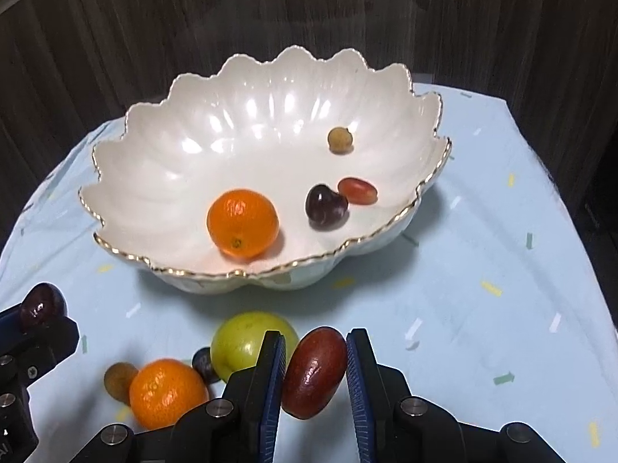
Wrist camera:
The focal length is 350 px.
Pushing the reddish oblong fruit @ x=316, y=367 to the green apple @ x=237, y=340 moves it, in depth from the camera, farther
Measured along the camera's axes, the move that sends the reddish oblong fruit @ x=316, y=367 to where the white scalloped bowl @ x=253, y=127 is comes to 2.5 in left, 6.3 in up and 9.4 in forward.
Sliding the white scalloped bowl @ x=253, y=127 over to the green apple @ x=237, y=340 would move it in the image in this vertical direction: down.
